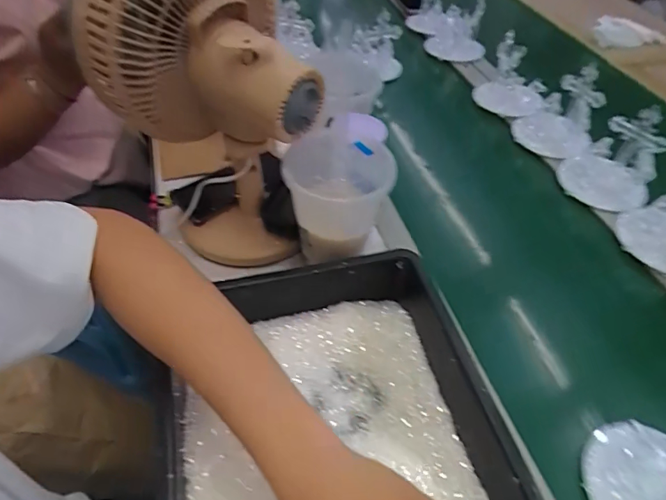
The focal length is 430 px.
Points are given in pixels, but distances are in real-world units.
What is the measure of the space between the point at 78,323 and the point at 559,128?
2.633 ft

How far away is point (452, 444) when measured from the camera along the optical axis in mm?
406

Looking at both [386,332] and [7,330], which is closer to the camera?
[7,330]

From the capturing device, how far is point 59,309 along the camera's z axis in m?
0.312

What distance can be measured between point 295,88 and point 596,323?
641 mm

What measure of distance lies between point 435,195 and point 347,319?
28.1 centimetres

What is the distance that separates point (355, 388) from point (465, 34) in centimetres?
85.0

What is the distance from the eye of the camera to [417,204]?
0.677m

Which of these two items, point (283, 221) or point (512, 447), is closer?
point (512, 447)

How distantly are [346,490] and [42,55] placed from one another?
61.7cm

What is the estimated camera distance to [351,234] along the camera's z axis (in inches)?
18.81

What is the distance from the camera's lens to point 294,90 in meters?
0.397

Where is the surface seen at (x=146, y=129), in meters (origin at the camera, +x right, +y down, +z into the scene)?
(-0.204, -0.132, 0.476)

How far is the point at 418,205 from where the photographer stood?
680 millimetres

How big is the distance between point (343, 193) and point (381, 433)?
0.769 ft

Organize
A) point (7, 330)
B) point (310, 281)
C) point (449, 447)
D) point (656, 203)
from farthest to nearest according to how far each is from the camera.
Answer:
1. point (656, 203)
2. point (310, 281)
3. point (449, 447)
4. point (7, 330)

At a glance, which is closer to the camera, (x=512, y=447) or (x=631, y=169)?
(x=512, y=447)

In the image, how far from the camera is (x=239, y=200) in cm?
57.1

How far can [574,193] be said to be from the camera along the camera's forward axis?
0.698 meters

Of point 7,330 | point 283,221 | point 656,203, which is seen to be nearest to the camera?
point 7,330

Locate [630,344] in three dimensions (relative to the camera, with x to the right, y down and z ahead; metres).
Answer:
(0.451, 0.144, 0.658)

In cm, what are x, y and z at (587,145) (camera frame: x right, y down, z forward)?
(43.7, -18.0, 74.7)

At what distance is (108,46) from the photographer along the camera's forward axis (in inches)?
14.74
